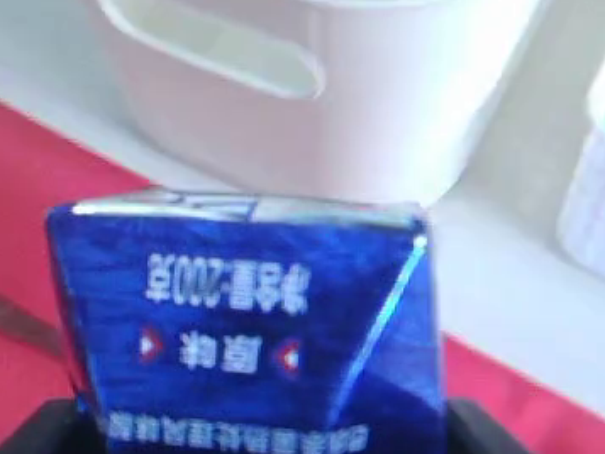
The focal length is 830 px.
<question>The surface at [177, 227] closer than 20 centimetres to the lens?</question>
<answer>Yes.</answer>
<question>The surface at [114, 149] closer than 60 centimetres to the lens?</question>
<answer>Yes.</answer>
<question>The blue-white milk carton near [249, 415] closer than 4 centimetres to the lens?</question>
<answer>No.</answer>
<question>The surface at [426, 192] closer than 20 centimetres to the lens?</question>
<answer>No.</answer>
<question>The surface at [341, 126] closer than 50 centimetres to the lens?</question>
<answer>Yes.</answer>
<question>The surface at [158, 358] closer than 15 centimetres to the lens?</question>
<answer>Yes.</answer>
